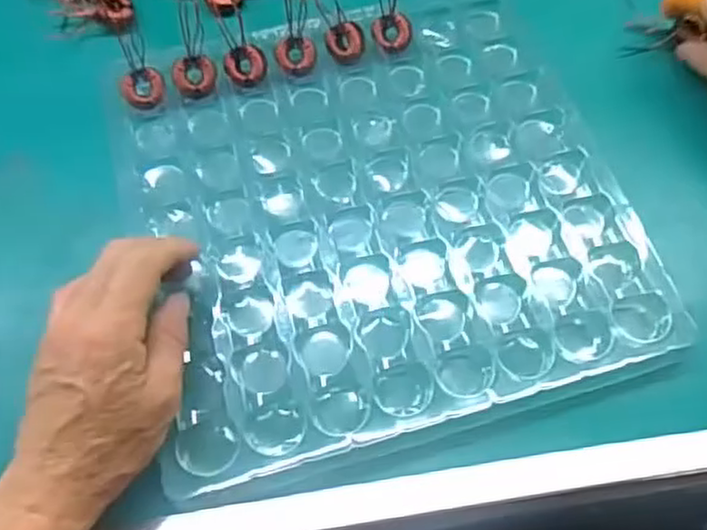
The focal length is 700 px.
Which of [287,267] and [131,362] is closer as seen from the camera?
[131,362]

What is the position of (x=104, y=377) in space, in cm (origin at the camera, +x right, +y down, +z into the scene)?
(-11.1, 5.0, 32.2)

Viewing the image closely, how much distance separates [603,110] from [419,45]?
0.14 meters

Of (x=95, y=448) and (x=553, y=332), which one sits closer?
(x=95, y=448)

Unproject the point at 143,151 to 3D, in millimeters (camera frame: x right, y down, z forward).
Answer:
(-135, -73, 457)

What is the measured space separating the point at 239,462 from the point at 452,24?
0.33m

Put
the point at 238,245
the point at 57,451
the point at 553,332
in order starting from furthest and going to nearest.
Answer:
1. the point at 238,245
2. the point at 553,332
3. the point at 57,451

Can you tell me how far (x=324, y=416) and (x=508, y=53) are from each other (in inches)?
11.01

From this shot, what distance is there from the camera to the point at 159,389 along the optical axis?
341mm

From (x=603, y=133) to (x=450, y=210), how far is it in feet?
0.52

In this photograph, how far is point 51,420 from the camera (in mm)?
325

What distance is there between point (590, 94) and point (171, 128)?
11.57 inches

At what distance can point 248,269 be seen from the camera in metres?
0.41

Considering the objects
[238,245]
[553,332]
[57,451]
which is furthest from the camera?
[238,245]

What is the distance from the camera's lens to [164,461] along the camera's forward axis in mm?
351

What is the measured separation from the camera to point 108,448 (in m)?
0.33

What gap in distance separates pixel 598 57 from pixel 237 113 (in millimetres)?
257

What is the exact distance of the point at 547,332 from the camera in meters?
0.38

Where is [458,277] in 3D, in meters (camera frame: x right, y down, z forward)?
(0.059, 0.007, 0.392)

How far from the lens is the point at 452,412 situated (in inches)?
14.04

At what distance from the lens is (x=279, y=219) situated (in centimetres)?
42.7

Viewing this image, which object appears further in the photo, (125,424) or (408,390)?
(408,390)

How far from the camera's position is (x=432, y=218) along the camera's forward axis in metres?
0.41
